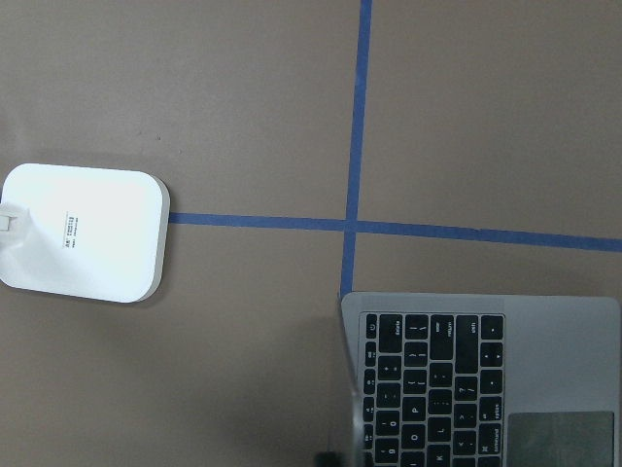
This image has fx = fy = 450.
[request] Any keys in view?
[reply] yes
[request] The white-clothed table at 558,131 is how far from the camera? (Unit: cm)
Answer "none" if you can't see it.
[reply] none
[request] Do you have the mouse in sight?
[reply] no
